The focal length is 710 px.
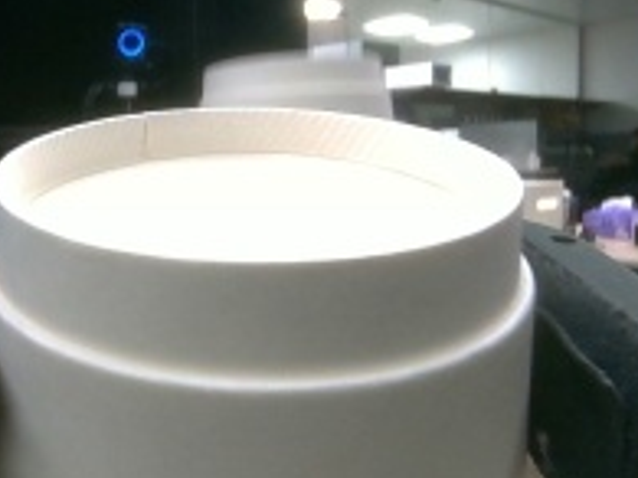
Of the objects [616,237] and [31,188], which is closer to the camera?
[31,188]

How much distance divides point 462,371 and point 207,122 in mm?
56

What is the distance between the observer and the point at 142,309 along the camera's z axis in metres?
0.06

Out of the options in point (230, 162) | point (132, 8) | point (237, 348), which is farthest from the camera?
point (132, 8)

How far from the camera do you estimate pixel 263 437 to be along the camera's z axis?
0.06 meters

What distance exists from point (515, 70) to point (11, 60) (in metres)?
4.19

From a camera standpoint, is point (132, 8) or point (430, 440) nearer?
point (430, 440)

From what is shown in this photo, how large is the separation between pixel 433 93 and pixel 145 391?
17.083 ft

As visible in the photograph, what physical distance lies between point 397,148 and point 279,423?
0.05 meters

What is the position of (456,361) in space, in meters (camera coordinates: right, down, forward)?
(0.012, 0.011, 0.070)

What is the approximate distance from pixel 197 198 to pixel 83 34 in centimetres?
149.9

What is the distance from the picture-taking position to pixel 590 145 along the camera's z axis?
185.26 inches

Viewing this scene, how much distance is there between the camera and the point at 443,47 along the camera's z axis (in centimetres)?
521.7

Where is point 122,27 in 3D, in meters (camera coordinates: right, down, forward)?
(-0.432, -0.468, 1.510)

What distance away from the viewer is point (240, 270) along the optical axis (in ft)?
0.20

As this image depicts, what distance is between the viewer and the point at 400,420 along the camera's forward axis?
0.07 m

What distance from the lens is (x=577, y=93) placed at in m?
4.77

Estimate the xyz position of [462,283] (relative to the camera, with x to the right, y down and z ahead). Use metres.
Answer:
(0.013, 0.004, 0.070)

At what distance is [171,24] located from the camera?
1.59m

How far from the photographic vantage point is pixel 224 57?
5.385 feet

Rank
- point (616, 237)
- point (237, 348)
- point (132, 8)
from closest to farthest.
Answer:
1. point (237, 348)
2. point (132, 8)
3. point (616, 237)
